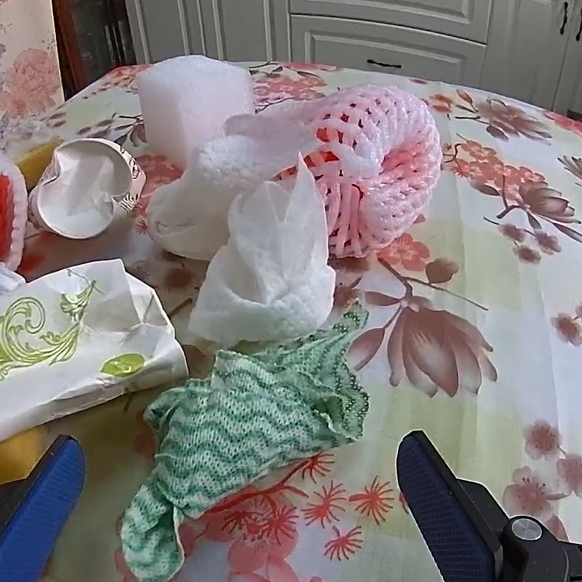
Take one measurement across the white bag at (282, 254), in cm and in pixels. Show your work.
Real size ≈ 6.3 cm
Edges: (250, 341), (312, 175)
Size in the image = √((312 − 250)² + (341 − 175)²) = 177 px
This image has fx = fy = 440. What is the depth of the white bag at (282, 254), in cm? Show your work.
Distance = focal length × real size ÷ size in the image = 440 × 6.3 ÷ 177 = 15.7 cm
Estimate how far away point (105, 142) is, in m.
0.194
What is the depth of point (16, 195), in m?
0.180
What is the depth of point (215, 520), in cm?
13.6
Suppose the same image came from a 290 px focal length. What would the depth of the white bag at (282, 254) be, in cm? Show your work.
Distance = focal length × real size ÷ size in the image = 290 × 6.3 ÷ 177 = 10.3 cm
